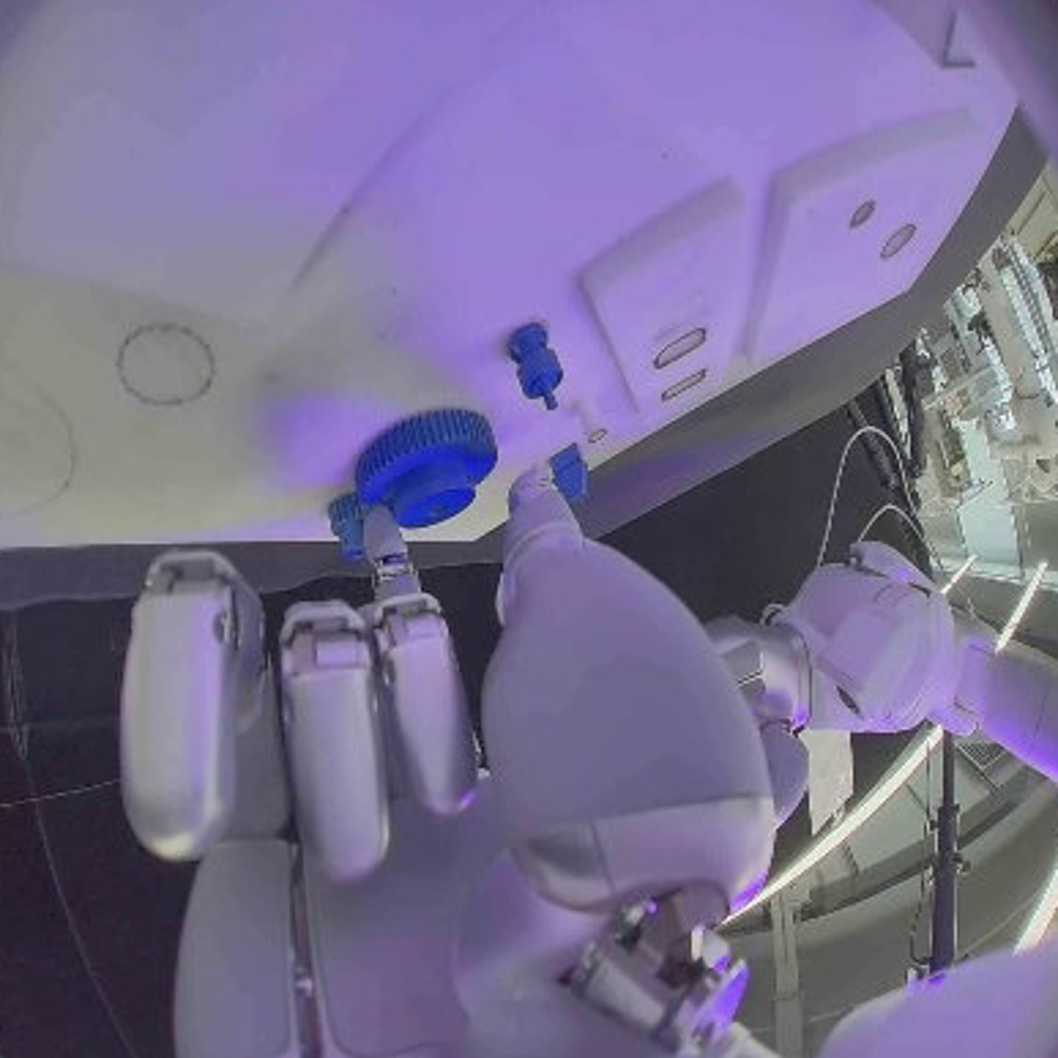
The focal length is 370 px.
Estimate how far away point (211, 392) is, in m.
0.074
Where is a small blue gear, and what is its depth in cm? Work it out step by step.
Position in the image: (425, 468)
Edges: (360, 501), (492, 435)
Size in pixels = sqrt((492 - 360)^2 + (501 - 435)^2) = 148 px
True size: about 5.5 cm
Distance = focal length * true size / size in pixels = 370 * 5.5 / 148 = 13.8 cm
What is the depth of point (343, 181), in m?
0.047
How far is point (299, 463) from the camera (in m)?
0.119
